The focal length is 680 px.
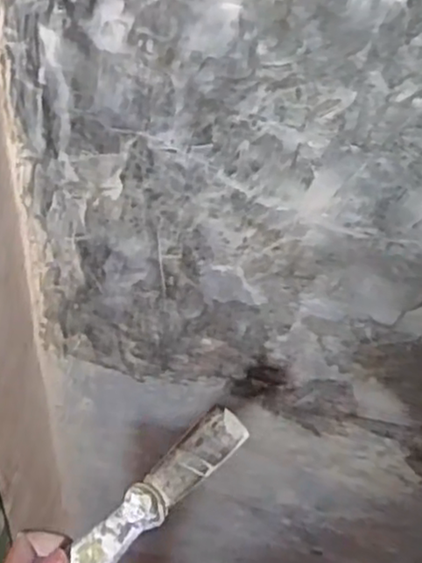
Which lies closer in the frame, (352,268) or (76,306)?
(352,268)

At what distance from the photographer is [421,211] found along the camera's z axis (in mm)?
567

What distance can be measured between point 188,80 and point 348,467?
0.609 metres

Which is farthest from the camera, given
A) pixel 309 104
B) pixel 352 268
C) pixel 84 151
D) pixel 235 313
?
pixel 235 313

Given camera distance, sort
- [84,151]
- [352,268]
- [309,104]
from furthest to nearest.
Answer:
[352,268], [84,151], [309,104]

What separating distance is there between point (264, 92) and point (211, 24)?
2.70 inches

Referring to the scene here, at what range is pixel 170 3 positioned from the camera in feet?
1.495

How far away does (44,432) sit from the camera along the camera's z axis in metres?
0.954

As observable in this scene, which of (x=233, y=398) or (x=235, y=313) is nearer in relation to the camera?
(x=235, y=313)

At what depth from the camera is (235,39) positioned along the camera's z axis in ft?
1.539

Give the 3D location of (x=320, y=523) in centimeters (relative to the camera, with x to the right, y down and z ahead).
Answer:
(16.5, 36.4, 107.5)

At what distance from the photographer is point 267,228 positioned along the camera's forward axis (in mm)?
607

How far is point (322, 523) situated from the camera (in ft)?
3.526

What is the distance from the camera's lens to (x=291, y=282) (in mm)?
664

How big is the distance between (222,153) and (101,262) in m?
0.198

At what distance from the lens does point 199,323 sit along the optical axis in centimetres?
74.0

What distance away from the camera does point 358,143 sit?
0.522 m

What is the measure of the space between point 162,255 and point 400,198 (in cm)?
23.3

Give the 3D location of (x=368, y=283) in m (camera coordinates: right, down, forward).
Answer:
(0.148, 0.000, 0.645)

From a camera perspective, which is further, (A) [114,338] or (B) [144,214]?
(A) [114,338]

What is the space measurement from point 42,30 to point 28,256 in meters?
0.267

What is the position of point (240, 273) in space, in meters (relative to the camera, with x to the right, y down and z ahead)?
(0.028, -0.009, 0.665)

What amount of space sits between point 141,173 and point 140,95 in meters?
0.081
